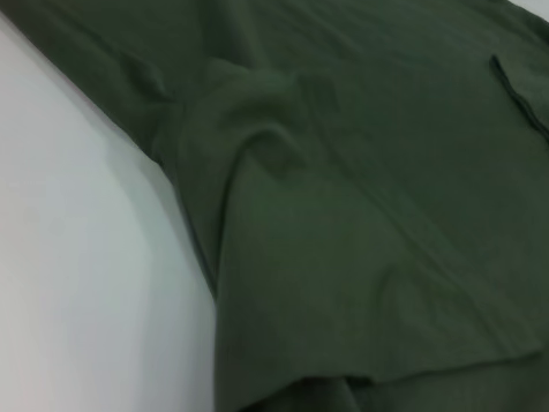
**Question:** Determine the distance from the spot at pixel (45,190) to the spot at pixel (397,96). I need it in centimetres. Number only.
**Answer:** 25.2

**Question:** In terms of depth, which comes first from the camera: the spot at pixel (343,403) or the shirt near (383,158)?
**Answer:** spot at pixel (343,403)

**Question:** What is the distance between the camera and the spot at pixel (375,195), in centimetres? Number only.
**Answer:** 35.2

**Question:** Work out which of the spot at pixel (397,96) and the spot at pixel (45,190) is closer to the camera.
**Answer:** spot at pixel (45,190)

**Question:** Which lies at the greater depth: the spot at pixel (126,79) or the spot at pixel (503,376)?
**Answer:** spot at pixel (126,79)

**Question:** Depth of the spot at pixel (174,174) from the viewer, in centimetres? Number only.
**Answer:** 31.1

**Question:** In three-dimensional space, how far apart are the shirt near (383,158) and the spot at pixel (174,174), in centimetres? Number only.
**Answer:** 12.7

